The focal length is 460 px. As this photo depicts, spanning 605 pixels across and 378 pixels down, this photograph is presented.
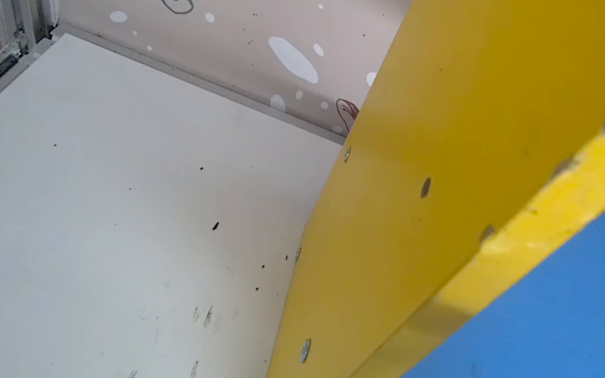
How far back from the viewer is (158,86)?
0.492 m

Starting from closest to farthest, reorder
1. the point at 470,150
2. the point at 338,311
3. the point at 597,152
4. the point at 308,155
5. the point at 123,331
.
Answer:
the point at 597,152 → the point at 470,150 → the point at 338,311 → the point at 123,331 → the point at 308,155

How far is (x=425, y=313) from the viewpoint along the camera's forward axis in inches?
4.34

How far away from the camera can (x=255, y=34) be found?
0.489 meters

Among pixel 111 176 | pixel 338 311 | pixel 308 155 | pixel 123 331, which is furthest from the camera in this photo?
pixel 308 155

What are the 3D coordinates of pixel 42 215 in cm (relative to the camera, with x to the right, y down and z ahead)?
(-19.6, 1.6, 39.1)

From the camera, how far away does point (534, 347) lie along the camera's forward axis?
0.262 metres

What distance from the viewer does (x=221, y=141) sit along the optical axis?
0.473 m

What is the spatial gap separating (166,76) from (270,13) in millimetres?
126

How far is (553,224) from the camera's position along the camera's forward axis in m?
0.077

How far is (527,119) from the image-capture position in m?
0.084

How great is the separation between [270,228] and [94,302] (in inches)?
5.67

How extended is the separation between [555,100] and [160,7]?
1.604 feet

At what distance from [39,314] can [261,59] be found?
29.6 centimetres

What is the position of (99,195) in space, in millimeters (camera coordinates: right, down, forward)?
(-163, 3, 411)

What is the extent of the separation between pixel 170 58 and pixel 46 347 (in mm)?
306

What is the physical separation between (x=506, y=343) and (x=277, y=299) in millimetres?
195

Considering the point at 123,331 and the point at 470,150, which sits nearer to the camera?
the point at 470,150

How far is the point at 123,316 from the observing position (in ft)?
1.195

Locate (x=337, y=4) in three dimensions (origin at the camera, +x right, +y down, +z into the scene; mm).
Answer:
(36, -172, 443)

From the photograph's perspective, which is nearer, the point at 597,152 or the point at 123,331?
the point at 597,152

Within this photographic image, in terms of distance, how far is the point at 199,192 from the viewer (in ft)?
1.429

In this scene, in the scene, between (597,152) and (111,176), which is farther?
(111,176)
